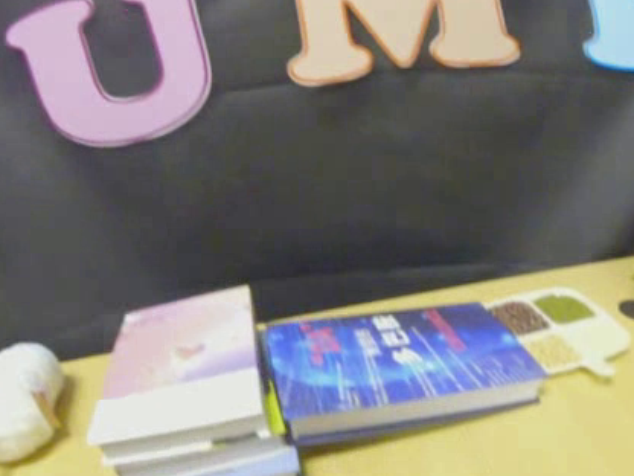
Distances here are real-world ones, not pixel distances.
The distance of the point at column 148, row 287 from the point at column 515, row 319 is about 576 mm.
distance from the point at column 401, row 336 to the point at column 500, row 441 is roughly 175 mm
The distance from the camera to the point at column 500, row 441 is 413 mm.
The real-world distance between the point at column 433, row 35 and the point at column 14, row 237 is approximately 738 mm.
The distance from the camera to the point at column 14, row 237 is 731 mm.
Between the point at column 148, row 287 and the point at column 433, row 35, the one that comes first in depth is the point at column 433, row 35.
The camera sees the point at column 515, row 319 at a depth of 602 mm.
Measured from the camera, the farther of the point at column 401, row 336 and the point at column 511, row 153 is the point at column 511, row 153.
